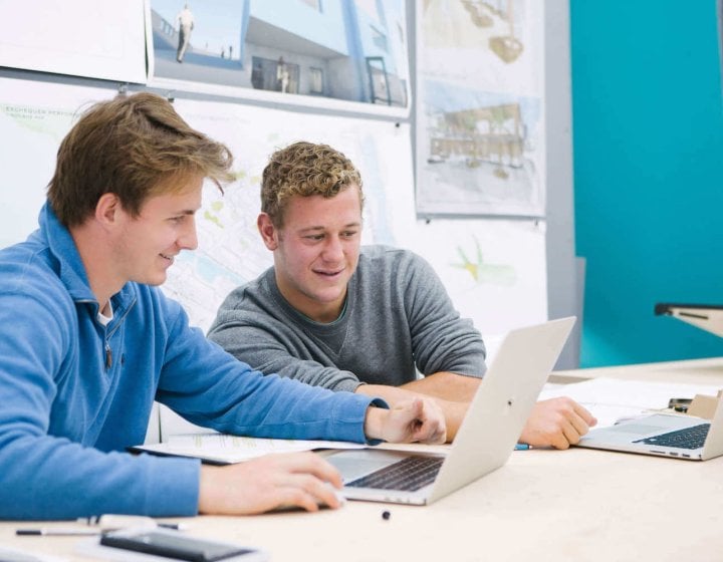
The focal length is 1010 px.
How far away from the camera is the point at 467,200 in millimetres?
2838

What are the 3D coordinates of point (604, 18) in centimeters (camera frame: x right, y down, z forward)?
(87, -94, 363)

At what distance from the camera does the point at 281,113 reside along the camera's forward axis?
2.28 metres

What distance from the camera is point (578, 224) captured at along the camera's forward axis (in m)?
3.76

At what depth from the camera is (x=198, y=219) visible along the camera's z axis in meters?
2.10

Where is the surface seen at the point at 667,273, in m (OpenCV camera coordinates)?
(1.09, -0.03, 3.63)

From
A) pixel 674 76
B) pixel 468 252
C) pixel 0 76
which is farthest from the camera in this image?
pixel 674 76

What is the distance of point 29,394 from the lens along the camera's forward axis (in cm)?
104

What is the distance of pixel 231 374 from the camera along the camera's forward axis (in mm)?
1479

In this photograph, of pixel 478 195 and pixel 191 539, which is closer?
pixel 191 539

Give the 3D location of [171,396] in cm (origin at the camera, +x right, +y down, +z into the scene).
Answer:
(-28, 17, 151)

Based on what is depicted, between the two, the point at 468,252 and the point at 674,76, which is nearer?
the point at 468,252

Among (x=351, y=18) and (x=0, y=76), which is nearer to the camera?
(x=0, y=76)

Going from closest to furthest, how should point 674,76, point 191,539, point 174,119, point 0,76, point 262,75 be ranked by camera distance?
1. point 191,539
2. point 174,119
3. point 0,76
4. point 262,75
5. point 674,76

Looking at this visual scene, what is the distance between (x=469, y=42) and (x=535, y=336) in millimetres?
1863

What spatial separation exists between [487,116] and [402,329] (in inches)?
44.5

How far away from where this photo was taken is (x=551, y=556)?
90 centimetres

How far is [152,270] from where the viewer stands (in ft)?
4.14

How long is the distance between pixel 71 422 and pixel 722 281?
2.81 meters

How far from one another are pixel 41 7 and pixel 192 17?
35 cm

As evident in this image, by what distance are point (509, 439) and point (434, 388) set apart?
0.57m

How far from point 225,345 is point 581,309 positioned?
189cm

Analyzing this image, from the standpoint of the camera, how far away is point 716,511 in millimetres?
1086
